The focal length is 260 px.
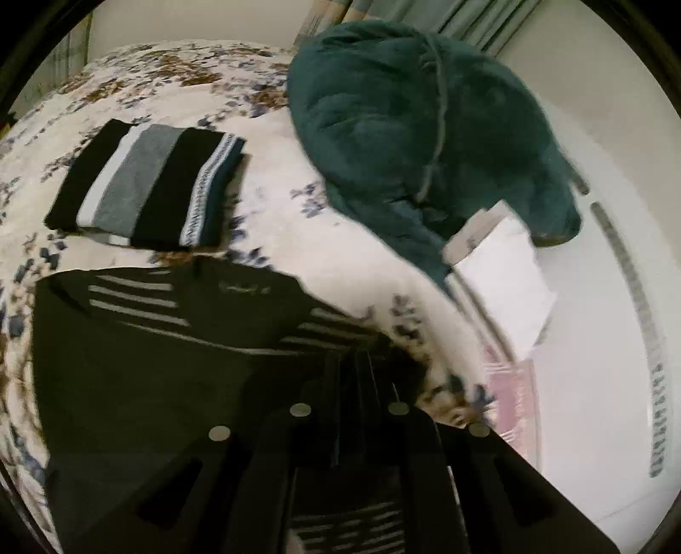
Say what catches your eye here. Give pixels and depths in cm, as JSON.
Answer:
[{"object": "striped black garment", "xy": [179, 341], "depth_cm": 23.7}, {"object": "floral bedspread", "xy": [273, 179], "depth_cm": 39.1}]

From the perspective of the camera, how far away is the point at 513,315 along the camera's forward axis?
0.360 metres

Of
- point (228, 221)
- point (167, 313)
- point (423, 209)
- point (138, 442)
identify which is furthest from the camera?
point (423, 209)

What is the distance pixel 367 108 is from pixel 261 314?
394mm

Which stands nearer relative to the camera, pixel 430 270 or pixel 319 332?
pixel 319 332

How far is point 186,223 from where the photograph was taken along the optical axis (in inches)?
10.83

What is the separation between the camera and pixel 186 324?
248 mm

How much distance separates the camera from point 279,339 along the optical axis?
0.279 metres

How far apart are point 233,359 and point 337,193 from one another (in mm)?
312

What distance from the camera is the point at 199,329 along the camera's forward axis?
0.251 metres

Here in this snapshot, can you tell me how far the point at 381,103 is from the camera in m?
0.394

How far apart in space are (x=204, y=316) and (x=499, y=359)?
1.450 ft

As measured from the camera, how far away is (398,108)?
1.308 feet

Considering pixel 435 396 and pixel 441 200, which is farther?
pixel 441 200

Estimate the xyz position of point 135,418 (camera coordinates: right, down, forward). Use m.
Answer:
(-0.203, 0.128, 0.180)

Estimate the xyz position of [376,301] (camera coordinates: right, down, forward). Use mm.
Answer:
(48, 14, 342)

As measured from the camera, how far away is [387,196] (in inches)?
16.88

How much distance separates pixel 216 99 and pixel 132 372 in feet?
2.019
